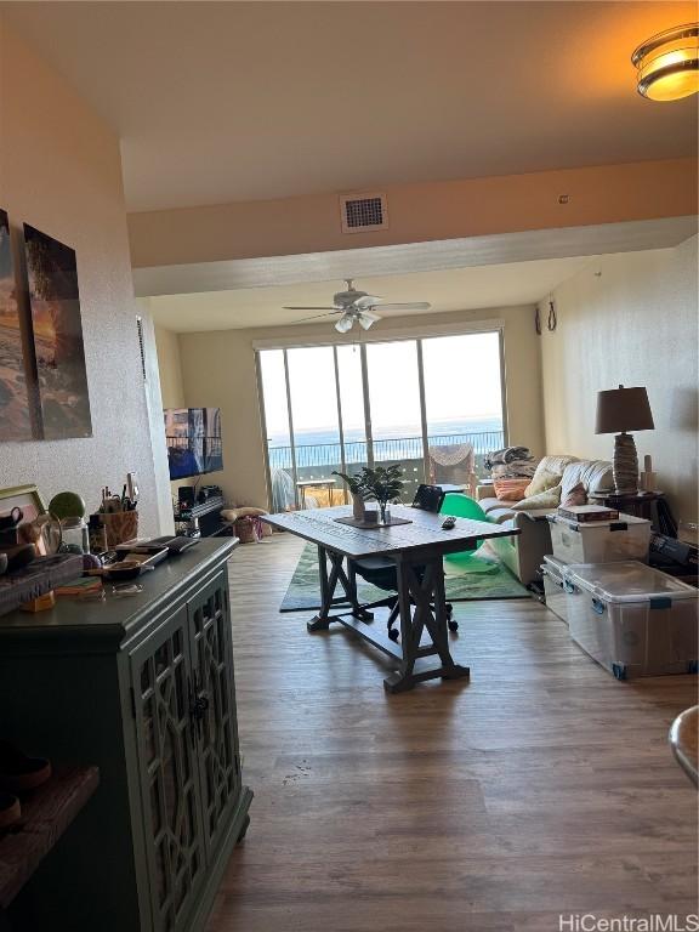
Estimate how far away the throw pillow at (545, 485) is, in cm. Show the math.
Opposite edges: (524, 492), (561, 476)
Real size ≈ 39.9 cm
Size in the image = √((561 − 524)² + (492 − 476)²) = 40 px
Focal length ≈ 630 px
Depth = focal length × real size / size in the image = 630 × 39.9 / 40 = 628.4 cm
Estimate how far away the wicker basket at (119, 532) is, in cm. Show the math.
Opposite edges: (114, 511), (114, 549)
Real size ≈ 11.7 cm
Size in the image = 549 − 511 = 38 px
Depth = focal length × real size / size in the image = 630 × 11.7 / 38 = 194.0 cm
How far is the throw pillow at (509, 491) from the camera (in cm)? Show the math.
Opposite edges: (492, 485), (529, 483)
Real size ≈ 39.3 cm
Size in the image = √((529 − 492)² + (485 − 483)²) = 37 px
Depth = focal length × real size / size in the image = 630 × 39.3 / 37 = 669.2 cm
